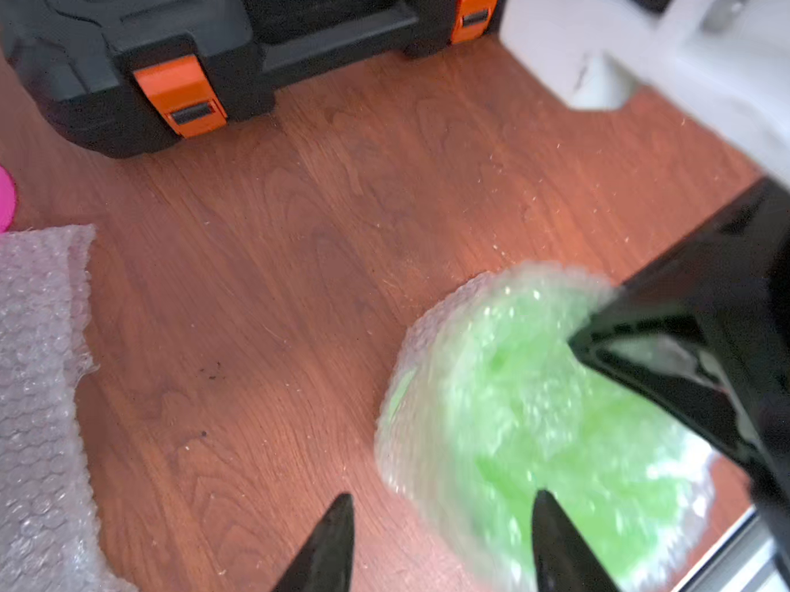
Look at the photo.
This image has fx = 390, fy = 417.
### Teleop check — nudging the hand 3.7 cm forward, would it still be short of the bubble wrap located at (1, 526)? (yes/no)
Yes.

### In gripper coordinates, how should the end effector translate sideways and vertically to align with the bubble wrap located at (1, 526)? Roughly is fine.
Left 10 in / down 5 in.

